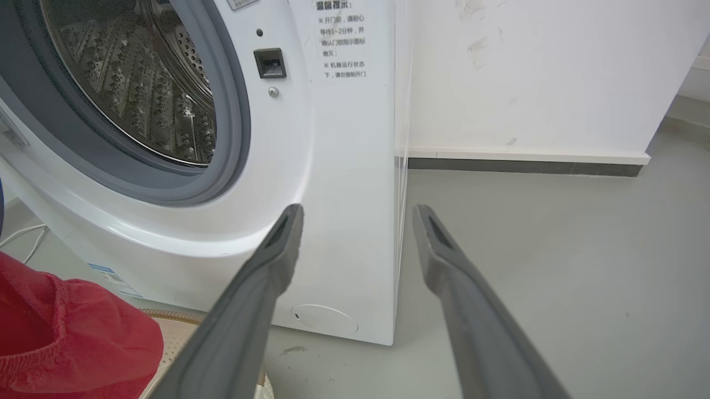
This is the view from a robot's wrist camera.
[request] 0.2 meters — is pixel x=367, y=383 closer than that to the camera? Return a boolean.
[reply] False
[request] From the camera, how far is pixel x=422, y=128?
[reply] Maybe 0.844 meters.
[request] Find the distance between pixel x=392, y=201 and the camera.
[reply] It's about 0.264 meters away.
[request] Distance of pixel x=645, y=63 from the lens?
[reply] Depth: 0.622 meters.
